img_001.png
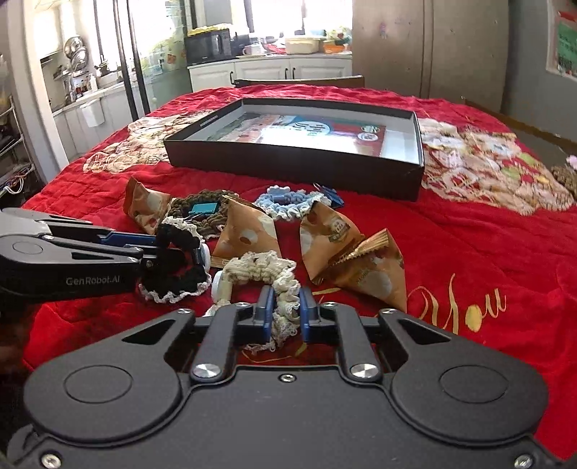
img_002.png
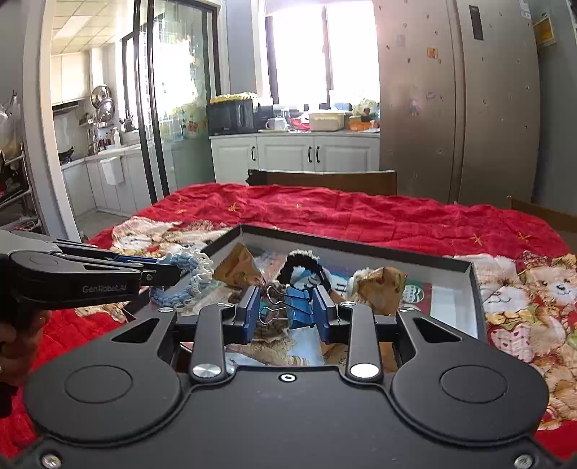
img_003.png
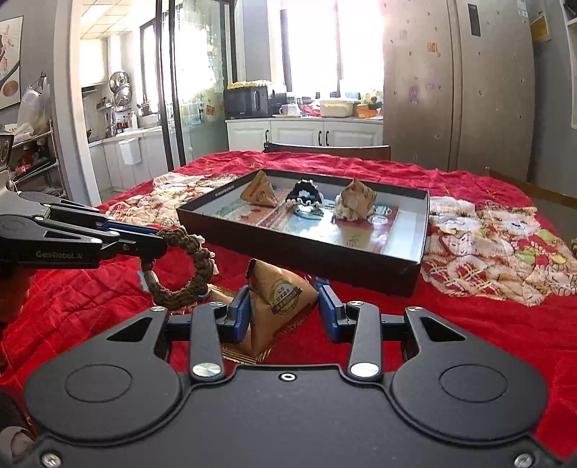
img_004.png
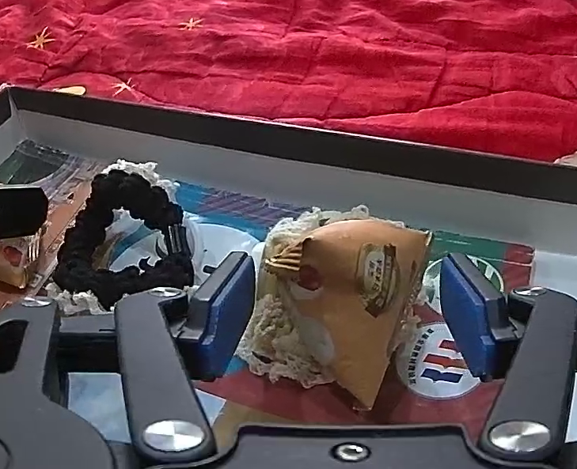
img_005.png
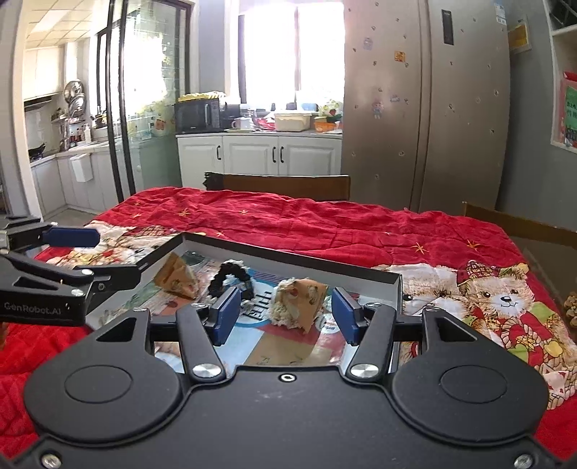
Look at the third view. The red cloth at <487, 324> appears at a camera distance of 18.2 cm.
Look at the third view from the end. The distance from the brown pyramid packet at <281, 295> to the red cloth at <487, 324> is 20.1 cm.
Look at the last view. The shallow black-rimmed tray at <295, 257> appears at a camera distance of 33.9 cm.
